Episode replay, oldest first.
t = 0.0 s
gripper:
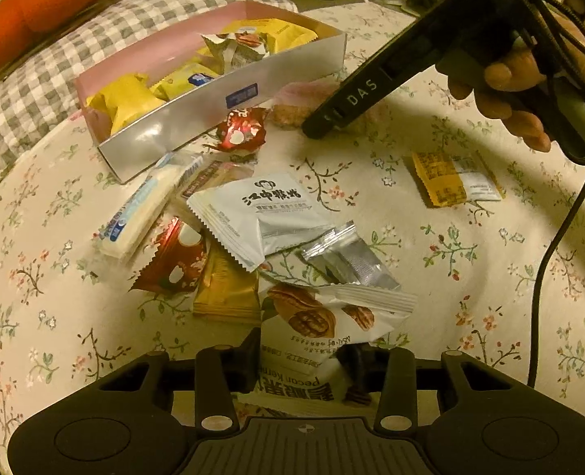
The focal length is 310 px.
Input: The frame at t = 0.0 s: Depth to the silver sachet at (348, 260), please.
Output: 18 cm or so.
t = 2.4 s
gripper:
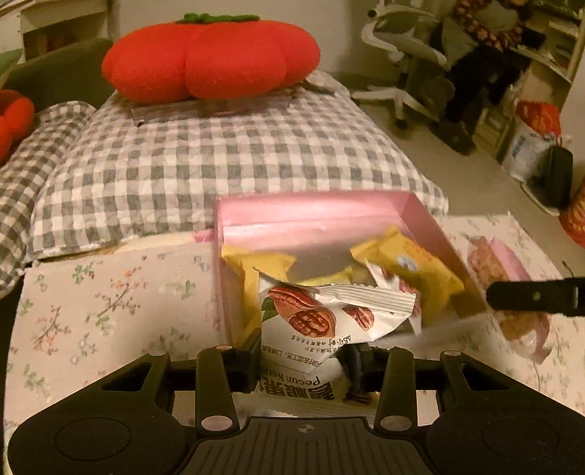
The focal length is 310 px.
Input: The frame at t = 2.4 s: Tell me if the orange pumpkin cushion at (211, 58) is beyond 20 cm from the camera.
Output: Yep
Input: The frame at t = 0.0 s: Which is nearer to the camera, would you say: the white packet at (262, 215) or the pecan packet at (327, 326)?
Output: I'd say the pecan packet.
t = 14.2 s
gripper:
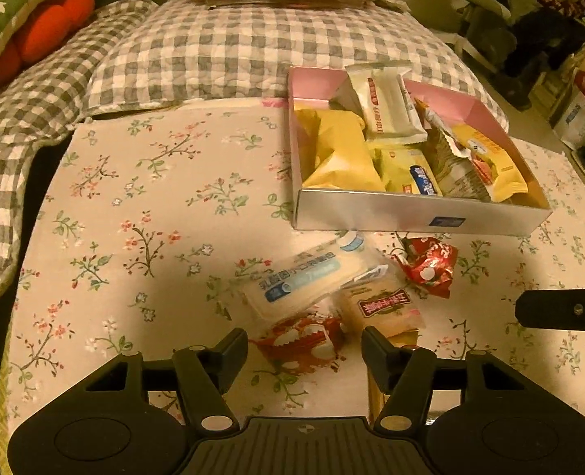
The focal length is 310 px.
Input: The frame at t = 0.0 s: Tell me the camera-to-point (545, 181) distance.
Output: I'd say 22 cm.
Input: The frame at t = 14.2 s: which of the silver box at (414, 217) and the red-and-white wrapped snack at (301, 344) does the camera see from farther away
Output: That would be the silver box.
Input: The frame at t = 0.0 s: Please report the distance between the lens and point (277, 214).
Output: Point (277, 214) sits about 17 cm away.
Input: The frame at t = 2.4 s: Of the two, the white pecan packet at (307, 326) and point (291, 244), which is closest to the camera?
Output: The white pecan packet at (307, 326) sits closer.
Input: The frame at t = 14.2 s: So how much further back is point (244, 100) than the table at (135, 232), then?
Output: 10 cm, approximately.
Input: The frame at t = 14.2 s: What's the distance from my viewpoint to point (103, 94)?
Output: 27 cm, roughly.
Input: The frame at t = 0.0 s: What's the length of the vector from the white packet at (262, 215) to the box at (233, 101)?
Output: 13 cm
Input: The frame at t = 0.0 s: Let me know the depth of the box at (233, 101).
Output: The box at (233, 101) sits about 24 cm away.
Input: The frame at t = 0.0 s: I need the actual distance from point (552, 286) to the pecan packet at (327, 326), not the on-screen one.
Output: Best guess: 19 cm.
